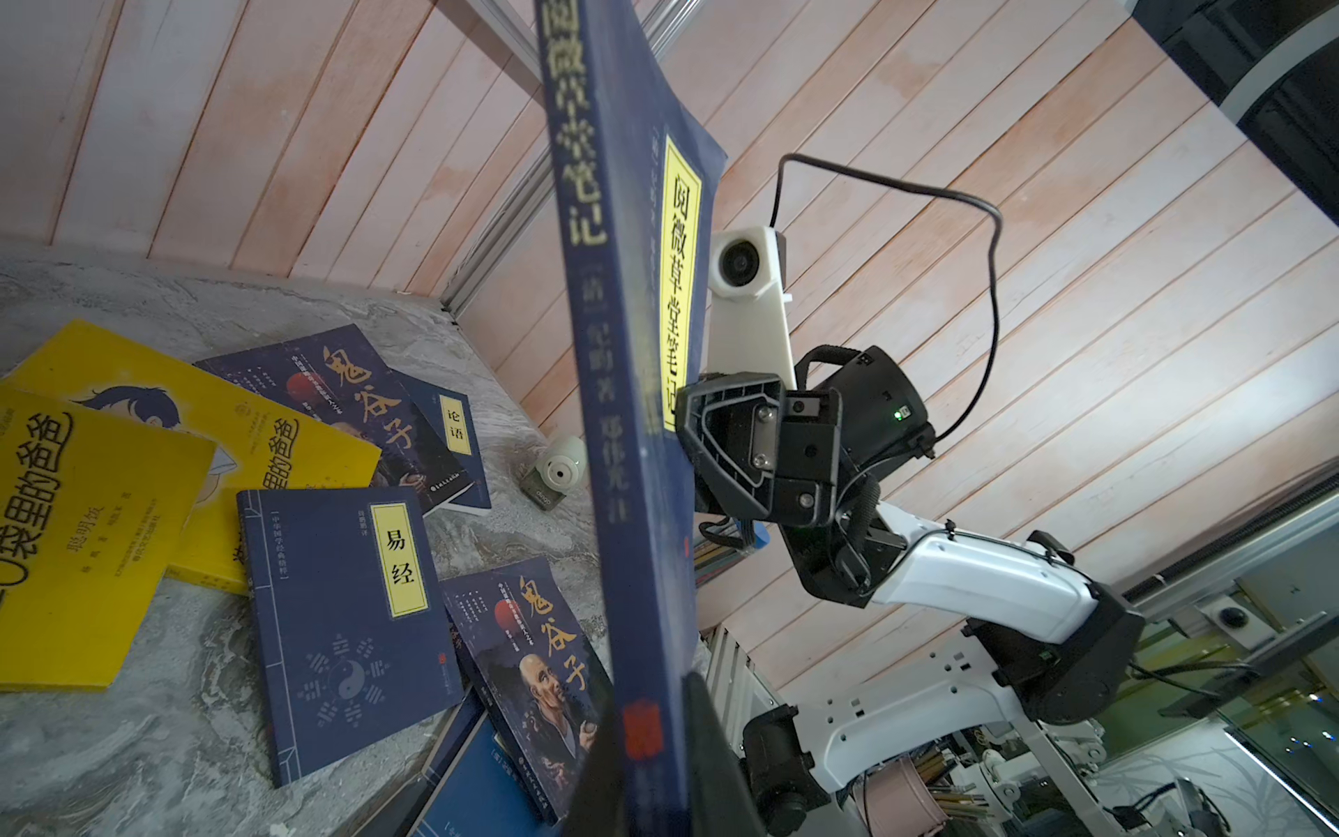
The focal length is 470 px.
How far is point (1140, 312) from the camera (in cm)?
60.4
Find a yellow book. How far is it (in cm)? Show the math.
Location: (104, 466)
Edge pixels: (107, 415), (107, 685)
Apparent span = 685 − 415 = 270 px
Actual span ≈ 15.0 cm
Depth = focal length × actual span / apparent span = 470 × 15.0 / 270 = 26.1 cm
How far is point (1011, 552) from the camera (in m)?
0.380
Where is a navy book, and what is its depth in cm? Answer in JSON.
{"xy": [360, 667], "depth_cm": 33.8}
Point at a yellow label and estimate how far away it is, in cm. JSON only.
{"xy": [397, 550], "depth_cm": 40.2}
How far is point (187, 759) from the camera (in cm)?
25.6
